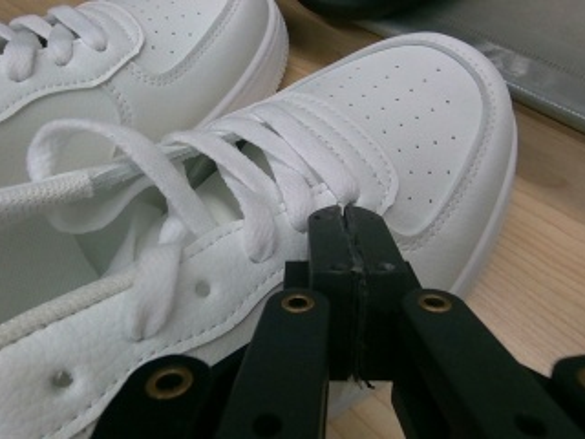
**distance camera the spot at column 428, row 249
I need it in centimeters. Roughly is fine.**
12 centimeters

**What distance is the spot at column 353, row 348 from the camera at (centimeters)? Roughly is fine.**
8 centimeters

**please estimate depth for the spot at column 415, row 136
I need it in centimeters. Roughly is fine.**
14 centimeters

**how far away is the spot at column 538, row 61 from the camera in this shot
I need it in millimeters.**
197 millimeters

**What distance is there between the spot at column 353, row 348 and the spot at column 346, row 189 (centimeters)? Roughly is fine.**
5 centimeters

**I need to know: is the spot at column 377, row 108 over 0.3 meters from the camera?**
no

